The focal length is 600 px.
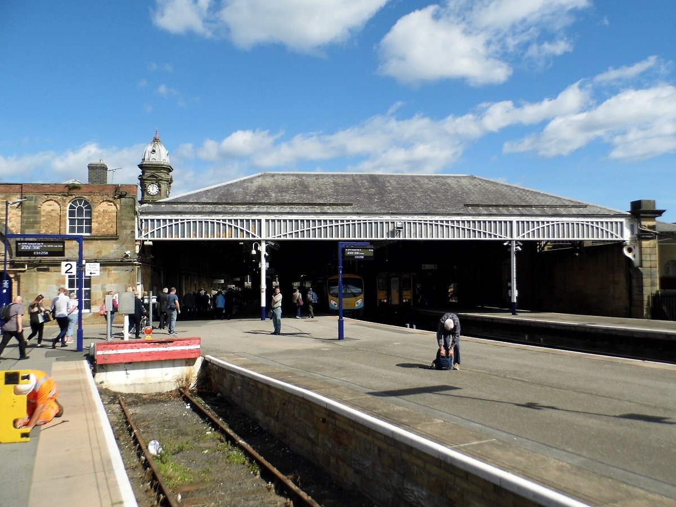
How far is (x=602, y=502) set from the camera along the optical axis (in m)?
4.51

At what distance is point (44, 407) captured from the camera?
8519 mm

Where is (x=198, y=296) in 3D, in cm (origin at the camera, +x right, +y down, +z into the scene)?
(-784, 242, 3380)

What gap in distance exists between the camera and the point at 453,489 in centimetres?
551

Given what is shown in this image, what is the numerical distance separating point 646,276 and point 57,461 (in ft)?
85.8

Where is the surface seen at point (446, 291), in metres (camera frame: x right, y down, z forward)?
(7.94, 2.79, 43.66)

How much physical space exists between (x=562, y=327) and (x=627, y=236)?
8.64 metres

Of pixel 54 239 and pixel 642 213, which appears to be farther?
pixel 642 213

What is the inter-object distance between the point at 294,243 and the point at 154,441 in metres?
26.3

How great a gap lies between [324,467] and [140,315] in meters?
12.8

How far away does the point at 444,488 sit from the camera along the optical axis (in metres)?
5.62

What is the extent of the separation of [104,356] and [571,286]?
2474 cm

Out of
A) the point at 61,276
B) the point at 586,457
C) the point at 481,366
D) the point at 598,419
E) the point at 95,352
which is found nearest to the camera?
the point at 586,457

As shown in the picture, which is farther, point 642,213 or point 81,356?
point 642,213

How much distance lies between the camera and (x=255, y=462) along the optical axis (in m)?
9.06

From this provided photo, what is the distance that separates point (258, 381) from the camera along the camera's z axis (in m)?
11.3

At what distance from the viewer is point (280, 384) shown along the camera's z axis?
399 inches

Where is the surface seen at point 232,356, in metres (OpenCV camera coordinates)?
(-2.61, 2.55, 14.85)

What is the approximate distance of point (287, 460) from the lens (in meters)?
9.28

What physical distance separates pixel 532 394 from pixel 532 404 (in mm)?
824

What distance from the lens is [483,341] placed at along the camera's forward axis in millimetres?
16679

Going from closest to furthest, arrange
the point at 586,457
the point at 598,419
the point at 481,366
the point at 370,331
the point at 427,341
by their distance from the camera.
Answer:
1. the point at 586,457
2. the point at 598,419
3. the point at 481,366
4. the point at 427,341
5. the point at 370,331
